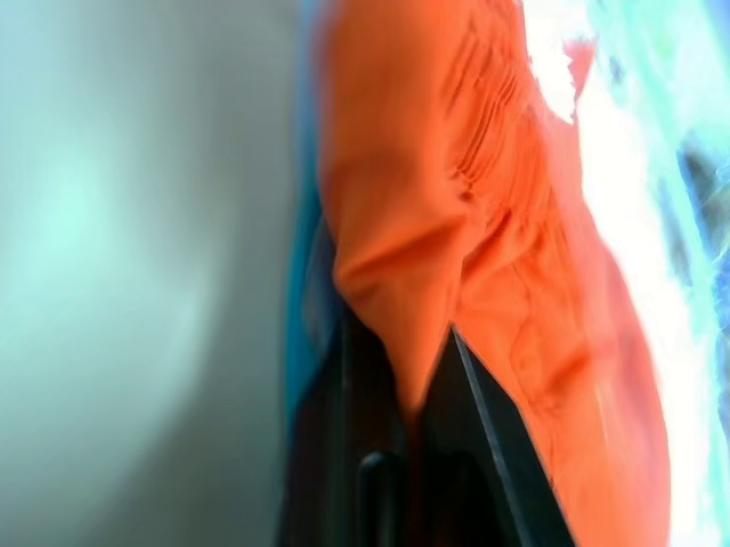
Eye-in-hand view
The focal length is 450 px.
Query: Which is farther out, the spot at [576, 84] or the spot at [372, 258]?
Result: The spot at [576, 84]
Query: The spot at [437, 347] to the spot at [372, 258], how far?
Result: 2.0 cm
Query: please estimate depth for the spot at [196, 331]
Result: 8.4 cm
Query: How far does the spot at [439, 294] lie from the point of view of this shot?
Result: 7.2 cm
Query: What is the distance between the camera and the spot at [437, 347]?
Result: 6.9 cm
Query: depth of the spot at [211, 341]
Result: 8.4 cm
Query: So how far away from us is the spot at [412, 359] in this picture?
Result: 6.7 cm
